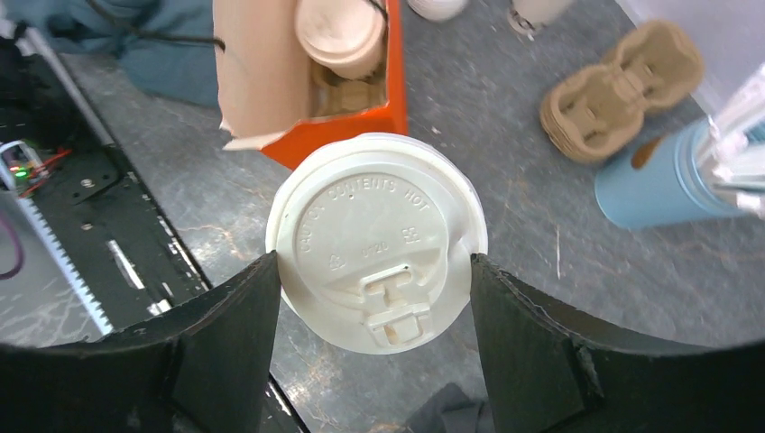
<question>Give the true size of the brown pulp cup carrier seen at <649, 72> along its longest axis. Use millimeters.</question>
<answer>222</answer>
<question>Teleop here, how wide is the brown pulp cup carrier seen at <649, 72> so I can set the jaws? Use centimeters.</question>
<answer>8.7</answer>
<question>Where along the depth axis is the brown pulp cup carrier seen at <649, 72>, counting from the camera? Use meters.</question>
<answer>0.528</answer>
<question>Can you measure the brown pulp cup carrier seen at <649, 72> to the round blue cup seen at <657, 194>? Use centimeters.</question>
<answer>20.4</answer>
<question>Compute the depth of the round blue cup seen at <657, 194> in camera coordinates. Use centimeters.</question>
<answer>43.4</answer>
